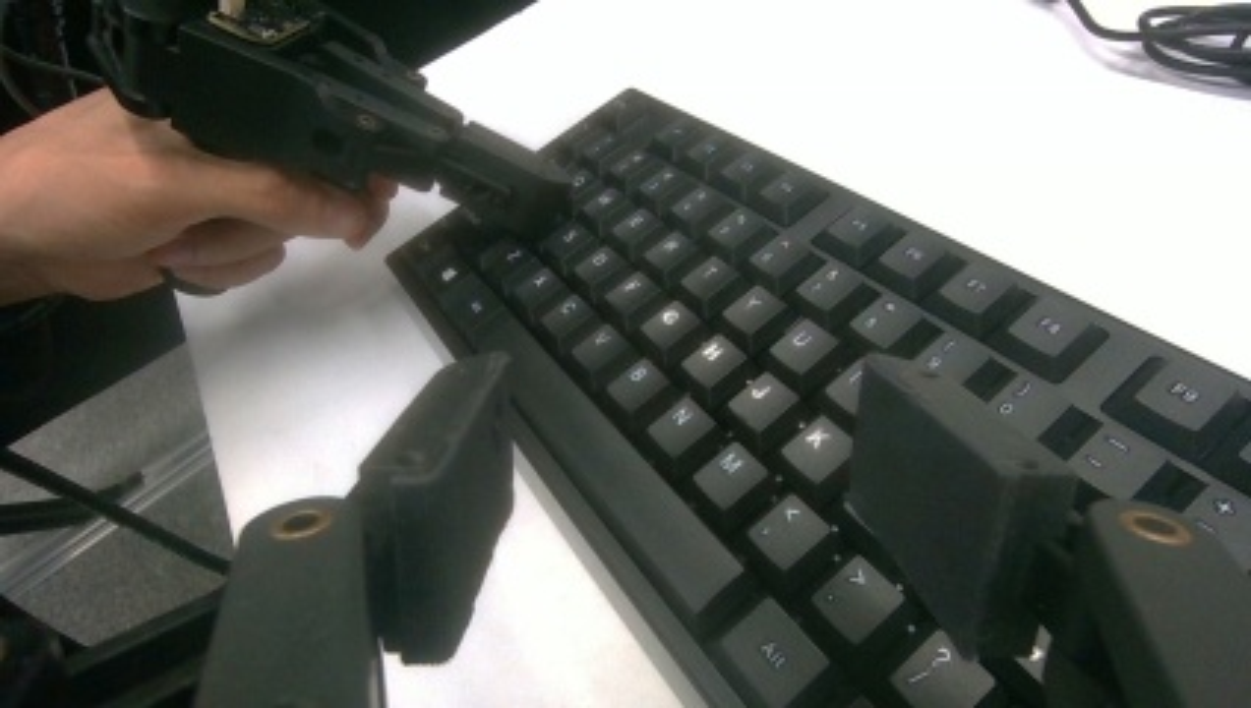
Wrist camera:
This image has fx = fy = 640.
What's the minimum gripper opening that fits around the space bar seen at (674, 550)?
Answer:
1.6 cm.
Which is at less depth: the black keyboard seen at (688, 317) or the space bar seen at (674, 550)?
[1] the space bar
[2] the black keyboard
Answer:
[1] the space bar
